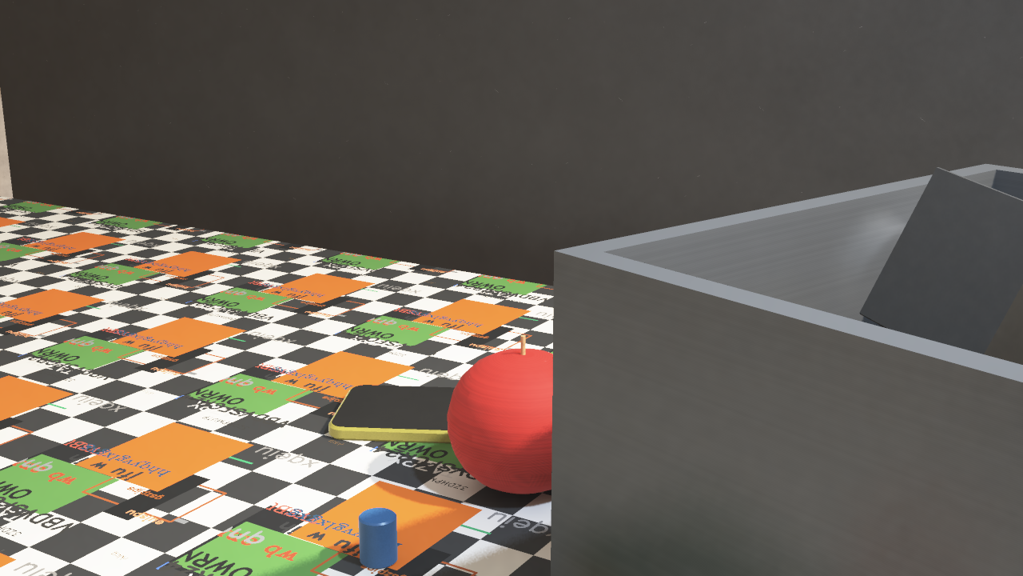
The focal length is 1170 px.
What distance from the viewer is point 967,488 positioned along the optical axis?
311mm

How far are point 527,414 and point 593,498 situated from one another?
0.492 ft

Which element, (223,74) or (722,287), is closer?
(722,287)

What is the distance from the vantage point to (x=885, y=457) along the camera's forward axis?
330mm

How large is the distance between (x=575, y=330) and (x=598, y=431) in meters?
0.038

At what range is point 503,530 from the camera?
1.899 ft

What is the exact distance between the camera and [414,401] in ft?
2.383

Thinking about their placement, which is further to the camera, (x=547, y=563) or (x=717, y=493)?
(x=547, y=563)

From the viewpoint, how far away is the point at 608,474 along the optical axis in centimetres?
42.4

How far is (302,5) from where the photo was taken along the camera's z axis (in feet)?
3.912

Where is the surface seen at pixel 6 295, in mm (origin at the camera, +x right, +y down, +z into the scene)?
(-425, 6, 984)

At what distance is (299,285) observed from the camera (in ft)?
3.334

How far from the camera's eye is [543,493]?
0.620 meters

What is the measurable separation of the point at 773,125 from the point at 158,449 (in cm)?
55.6

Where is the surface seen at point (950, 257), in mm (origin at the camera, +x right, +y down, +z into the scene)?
(164, -11, 436)

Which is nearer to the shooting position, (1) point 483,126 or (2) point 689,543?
(2) point 689,543

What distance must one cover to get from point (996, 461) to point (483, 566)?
0.292 m
